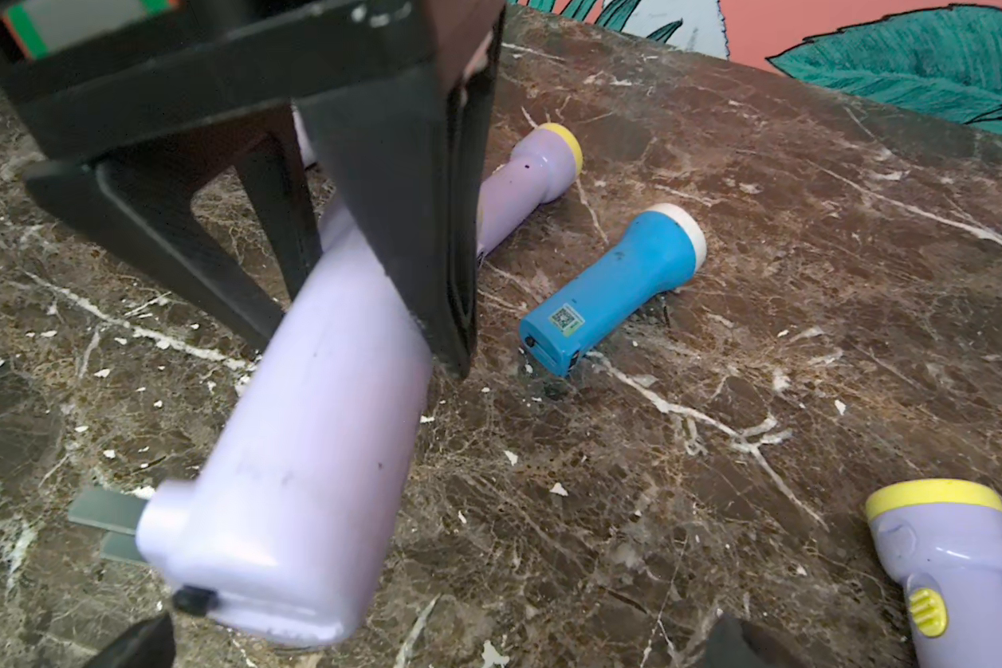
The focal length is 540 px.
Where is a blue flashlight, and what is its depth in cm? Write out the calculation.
Location: (616, 286)
Opposite edges: (534, 361), (694, 221)
Apparent size = sqrt((694 - 534)^2 + (361 - 221)^2) = 213 px
Actual size ≈ 12.1 cm
Depth = focal length * actual size / apparent size = 540 * 12.1 / 213 = 30.7 cm
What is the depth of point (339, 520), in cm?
8.9
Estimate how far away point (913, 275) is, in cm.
34.7
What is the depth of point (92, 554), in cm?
25.9
